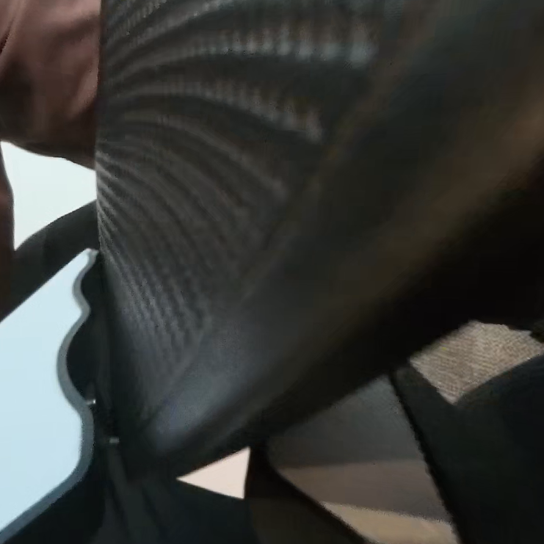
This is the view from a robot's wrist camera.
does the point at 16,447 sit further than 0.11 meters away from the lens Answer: No.
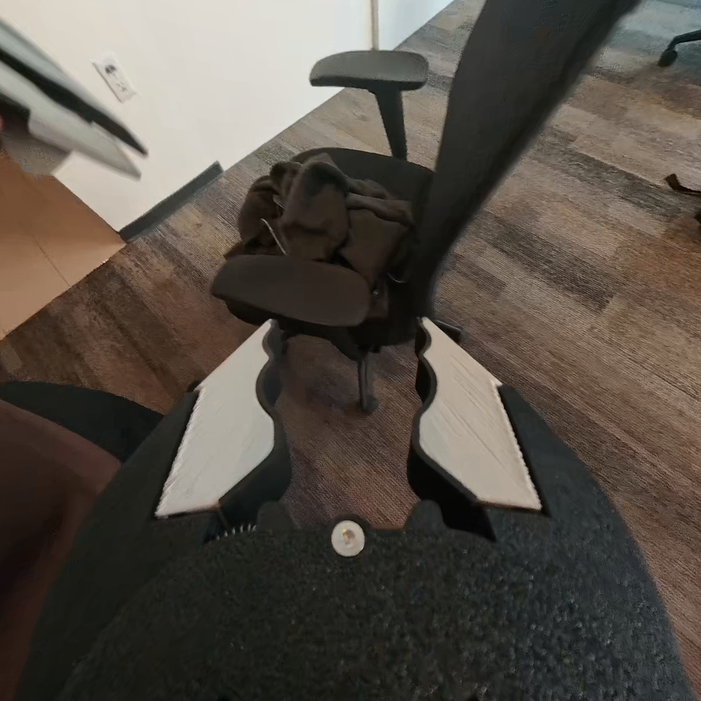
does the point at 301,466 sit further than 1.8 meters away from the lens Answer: No.
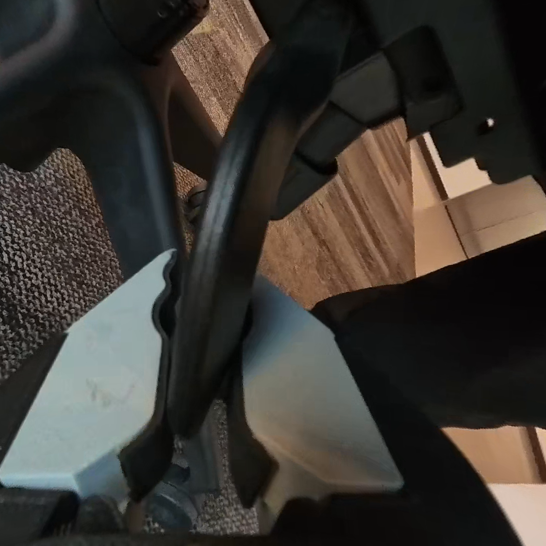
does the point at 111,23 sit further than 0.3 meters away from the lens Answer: No.
